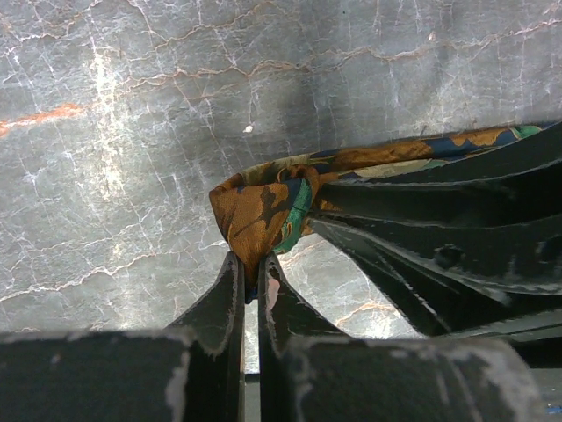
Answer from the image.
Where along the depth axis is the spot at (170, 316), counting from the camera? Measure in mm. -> 220
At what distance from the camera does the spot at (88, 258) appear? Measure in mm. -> 196
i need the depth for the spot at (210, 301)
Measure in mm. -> 93
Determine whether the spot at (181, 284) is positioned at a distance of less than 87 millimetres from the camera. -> no
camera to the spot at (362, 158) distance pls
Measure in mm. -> 204
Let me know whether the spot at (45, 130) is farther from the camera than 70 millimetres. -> yes
